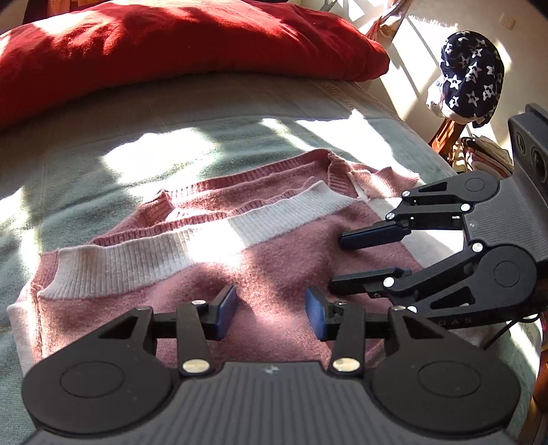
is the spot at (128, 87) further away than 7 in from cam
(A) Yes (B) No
(A)
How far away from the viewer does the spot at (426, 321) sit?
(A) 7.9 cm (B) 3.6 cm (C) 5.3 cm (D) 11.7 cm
(A)
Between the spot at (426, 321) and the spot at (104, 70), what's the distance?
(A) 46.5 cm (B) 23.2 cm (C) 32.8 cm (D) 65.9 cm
(A)
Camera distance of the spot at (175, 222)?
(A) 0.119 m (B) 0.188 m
(B)
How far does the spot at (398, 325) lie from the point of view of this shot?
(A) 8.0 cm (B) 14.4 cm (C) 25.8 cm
(A)
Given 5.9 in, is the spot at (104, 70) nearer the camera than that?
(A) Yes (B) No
(B)
